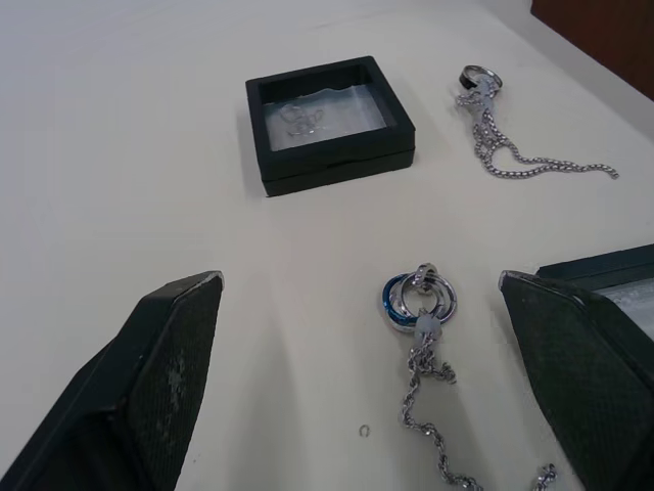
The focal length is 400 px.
* **the spot at pixel (581, 163) depth from viewpoint:** 17 cm.
* **real distance the spot at pixel (499, 193) to the spot at pixel (284, 406):** 12 cm.
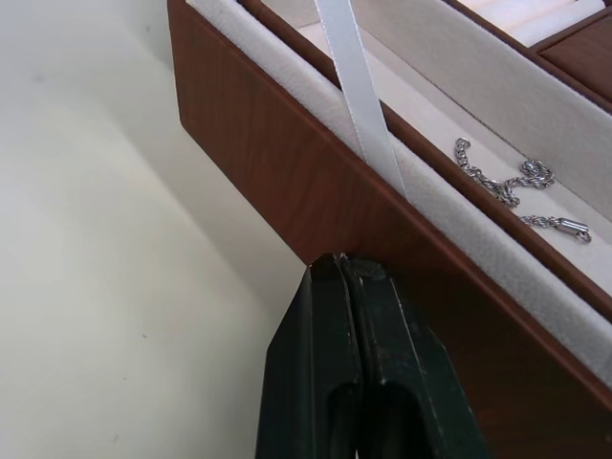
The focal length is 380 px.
* **the spot at pixel (172, 133) depth from viewpoint:** 15 cm.
* **real distance the spot at pixel (453, 245) to the spot at pixel (558, 285):** 2 cm.
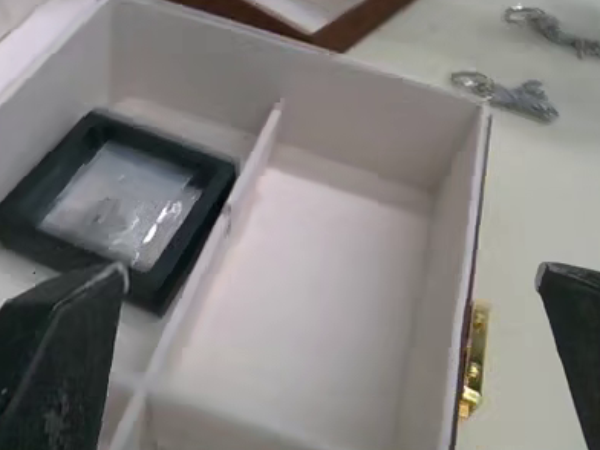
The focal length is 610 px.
* **the spot at pixel (221, 302) depth from viewpoint:** 22 cm.
* **real distance the spot at pixel (366, 342) to the spot at pixel (400, 52):** 20 cm.
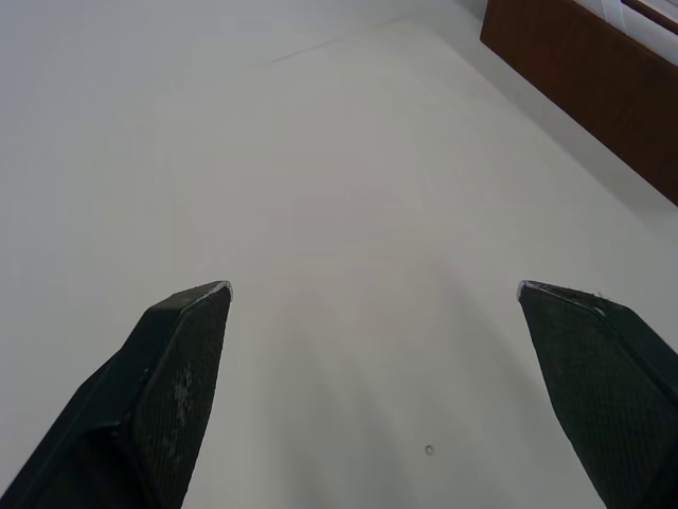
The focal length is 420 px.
* **the spot at pixel (559, 90) depth from viewpoint:** 24 cm.
* **real distance the spot at pixel (381, 458) to the spot at pixel (329, 356):** 4 cm.
